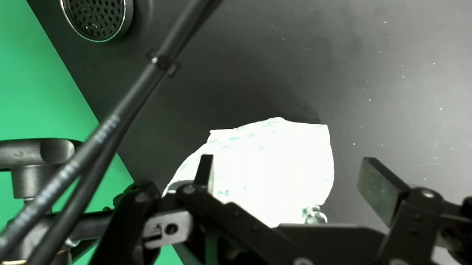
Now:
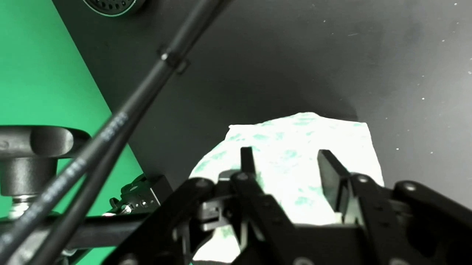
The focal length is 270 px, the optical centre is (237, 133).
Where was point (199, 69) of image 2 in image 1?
[179, 83]
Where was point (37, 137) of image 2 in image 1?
[45, 147]
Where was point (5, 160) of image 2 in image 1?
[18, 168]
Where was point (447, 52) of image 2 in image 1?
[384, 60]
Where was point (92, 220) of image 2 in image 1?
[91, 215]
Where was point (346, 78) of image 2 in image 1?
[305, 86]
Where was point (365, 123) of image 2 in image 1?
[325, 125]
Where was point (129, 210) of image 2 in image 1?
hidden
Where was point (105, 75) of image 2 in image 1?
[95, 93]
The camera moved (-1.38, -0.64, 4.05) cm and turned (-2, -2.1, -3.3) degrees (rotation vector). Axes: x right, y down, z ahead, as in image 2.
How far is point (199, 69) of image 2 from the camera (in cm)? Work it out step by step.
In image 1: (179, 83)
Lens distortion: small
With the camera's turn undone = (179, 83) rotated by (2, 2.1, 3.3) degrees = (192, 71)
Parallax in x = 192 - 199 = -7 px, too small to triangulate
Depth ≈ 31.7 cm
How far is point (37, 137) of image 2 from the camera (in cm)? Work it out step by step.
In image 1: (45, 147)
Lens distortion: small
With the camera's turn undone = (45, 147) rotated by (2, 2.1, 3.3) degrees = (59, 127)
Parallax in x = 59 - 37 = 22 px
Pixels from centre = 59 - 237 = -178 px
Depth = (focal length * move right - pixels from centre * move ahead) / parallax = (270 * (-1.38) - (-178) * 4.05) / 22 = (-372.6 - (-720.9)) / 22 = 348.3 / 22 = 15.8 cm
